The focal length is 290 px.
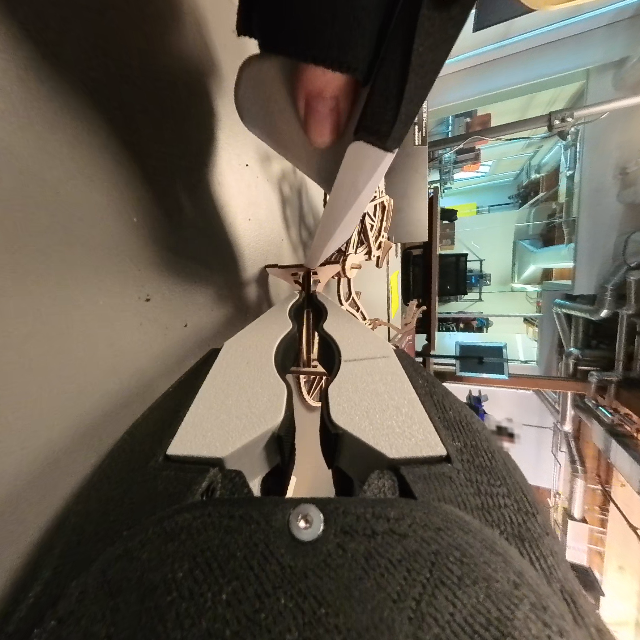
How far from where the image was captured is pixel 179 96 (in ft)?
0.335

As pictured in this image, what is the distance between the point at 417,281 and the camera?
9.921ft

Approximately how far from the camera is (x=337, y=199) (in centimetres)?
10.9

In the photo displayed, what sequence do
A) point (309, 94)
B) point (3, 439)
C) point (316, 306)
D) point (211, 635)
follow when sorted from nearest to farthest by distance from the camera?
point (211, 635)
point (3, 439)
point (309, 94)
point (316, 306)

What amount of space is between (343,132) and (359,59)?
2.2 centimetres

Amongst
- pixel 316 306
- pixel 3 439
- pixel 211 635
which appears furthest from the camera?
pixel 316 306

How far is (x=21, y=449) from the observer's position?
63 millimetres

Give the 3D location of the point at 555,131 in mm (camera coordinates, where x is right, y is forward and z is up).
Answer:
(464, 596, 374)

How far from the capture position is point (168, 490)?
57mm

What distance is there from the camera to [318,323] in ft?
0.405

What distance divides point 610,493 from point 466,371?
4399mm

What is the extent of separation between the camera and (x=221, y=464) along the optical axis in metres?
0.063

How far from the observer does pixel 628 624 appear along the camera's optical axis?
4194mm

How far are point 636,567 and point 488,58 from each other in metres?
6.974

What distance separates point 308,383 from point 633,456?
15.800 feet

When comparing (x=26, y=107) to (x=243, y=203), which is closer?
(x=26, y=107)

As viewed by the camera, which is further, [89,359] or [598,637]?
[89,359]

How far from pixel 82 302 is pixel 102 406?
2.9 cm

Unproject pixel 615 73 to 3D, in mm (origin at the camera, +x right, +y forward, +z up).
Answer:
(3607, 3718, 3015)

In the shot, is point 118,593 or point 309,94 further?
point 309,94

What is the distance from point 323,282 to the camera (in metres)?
0.152

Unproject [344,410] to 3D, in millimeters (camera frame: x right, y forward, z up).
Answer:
(6, 75, -23)

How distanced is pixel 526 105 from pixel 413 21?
249.19 inches
